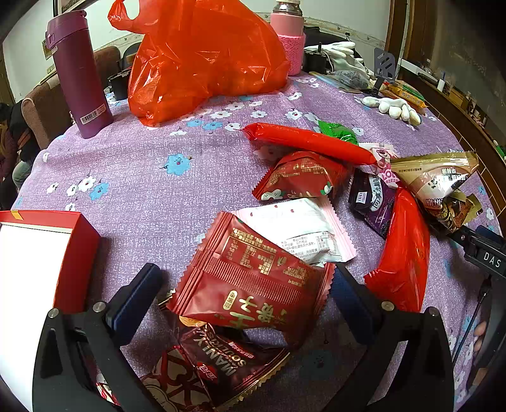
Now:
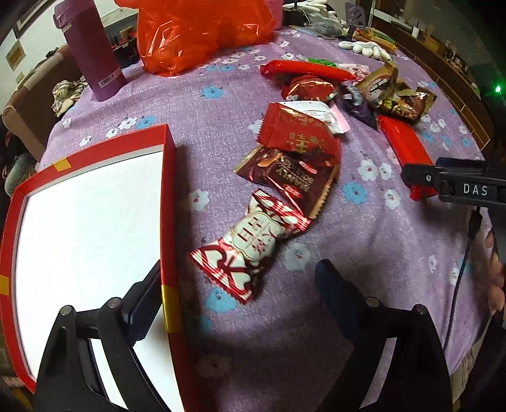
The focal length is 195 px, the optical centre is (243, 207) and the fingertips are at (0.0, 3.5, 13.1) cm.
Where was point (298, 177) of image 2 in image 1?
[224, 355]
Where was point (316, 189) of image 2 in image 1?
[245, 374]
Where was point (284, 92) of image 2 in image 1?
[263, 181]
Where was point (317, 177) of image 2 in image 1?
[252, 361]
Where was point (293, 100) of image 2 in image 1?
[270, 202]
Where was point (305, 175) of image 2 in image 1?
[235, 356]
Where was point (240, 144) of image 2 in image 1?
[177, 264]
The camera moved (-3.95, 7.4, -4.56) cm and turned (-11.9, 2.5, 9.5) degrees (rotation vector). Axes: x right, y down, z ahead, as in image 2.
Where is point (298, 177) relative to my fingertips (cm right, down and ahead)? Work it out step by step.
Match in image 1: (224, 355)
Lens distortion: too large to triangulate
Estimated depth: about 12.8 cm
Right of the camera = (x - centre x) * depth / focal length = (298 - 243) * 12.8 / 195 = 3.6 cm
Down from the camera = (y - centre y) * depth / focal length = (177 - 207) * 12.8 / 195 = -2.0 cm
Offset = (right, down, depth) - fingertips = (3.6, -2.0, 12.8) - (0.0, 3.5, 13.1) = (3.6, -5.5, -0.3) cm
If I closed now, would that point be between the fingertips? no
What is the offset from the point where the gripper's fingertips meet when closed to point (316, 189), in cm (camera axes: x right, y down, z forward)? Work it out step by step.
Match in image 1: (245, 374)
Lens distortion: too large to triangulate
Estimated depth: about 12.4 cm
Right of the camera: about 4.9 cm
Down from the camera: about -1.2 cm
Offset = (right, down, depth) - fingertips = (4.9, -1.2, 12.4) - (0.0, 3.5, 13.1) = (4.9, -4.7, -0.7) cm
If I closed now, would that point be between the fingertips? no
